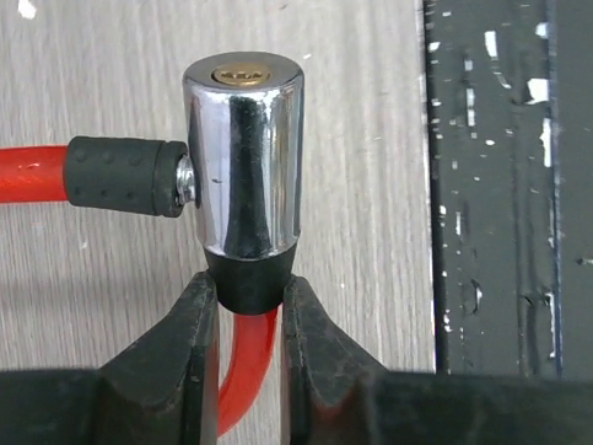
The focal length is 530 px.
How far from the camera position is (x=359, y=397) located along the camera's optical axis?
0.04m

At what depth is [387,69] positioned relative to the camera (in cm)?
26.7

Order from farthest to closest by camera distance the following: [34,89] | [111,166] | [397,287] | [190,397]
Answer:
1. [397,287]
2. [34,89]
3. [111,166]
4. [190,397]

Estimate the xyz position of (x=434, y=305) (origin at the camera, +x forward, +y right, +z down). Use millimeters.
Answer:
(283, 71, 43)

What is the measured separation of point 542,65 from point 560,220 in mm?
79

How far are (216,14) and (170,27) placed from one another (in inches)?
0.93

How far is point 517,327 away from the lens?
285 mm

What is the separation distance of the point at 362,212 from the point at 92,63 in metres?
0.15

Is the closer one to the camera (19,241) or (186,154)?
(186,154)

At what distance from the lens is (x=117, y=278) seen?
0.844ft

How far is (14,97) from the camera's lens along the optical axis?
0.24 meters

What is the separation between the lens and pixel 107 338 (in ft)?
0.85

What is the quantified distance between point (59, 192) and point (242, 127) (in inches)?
1.85

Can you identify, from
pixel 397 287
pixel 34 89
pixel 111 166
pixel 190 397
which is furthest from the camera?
pixel 397 287

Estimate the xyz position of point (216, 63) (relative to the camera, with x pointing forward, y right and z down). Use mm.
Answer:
(111, -17, -34)

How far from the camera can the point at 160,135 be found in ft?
0.83

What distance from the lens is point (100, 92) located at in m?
0.25

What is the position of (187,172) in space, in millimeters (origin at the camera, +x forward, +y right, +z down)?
(113, -24, -11)

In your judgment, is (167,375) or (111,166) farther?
(111,166)

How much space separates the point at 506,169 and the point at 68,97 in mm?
221

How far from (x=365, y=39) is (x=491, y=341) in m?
0.17

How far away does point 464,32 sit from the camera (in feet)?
0.89

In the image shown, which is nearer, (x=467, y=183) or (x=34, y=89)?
(x=34, y=89)
